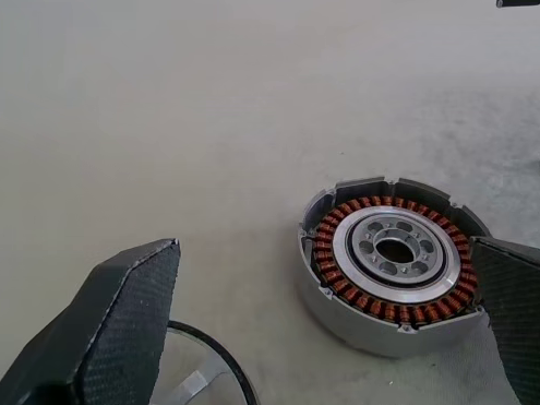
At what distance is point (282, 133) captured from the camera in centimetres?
24.0

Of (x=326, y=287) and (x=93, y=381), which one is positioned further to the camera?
(x=326, y=287)

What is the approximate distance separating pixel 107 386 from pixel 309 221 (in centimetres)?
11.4

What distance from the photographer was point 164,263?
0.092m

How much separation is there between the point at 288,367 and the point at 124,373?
79mm

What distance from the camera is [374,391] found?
0.130 m

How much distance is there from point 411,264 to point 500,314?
60 mm

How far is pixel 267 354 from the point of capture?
0.141 metres

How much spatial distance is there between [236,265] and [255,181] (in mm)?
53

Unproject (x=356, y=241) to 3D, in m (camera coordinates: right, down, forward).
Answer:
(0.031, 0.014, 0.153)

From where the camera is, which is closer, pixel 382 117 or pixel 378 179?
pixel 378 179

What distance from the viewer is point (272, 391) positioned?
0.131 metres

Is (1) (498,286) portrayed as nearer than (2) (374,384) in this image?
Yes

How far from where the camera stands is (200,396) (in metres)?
0.126

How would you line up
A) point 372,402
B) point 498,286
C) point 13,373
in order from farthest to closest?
1. point 372,402
2. point 498,286
3. point 13,373

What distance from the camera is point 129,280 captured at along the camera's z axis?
0.237 feet

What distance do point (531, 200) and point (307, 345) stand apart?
0.141 meters

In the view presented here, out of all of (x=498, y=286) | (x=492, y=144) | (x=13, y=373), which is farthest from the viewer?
(x=492, y=144)

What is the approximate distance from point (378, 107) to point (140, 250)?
0.211 meters

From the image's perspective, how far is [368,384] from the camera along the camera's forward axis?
13.2 centimetres

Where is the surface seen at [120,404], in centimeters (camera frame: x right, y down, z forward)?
(-2.3, 3.2, 6.6)

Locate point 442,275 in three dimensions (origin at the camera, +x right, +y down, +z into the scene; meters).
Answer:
(0.059, 0.025, 0.143)

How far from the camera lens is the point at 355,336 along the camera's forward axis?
0.138 m
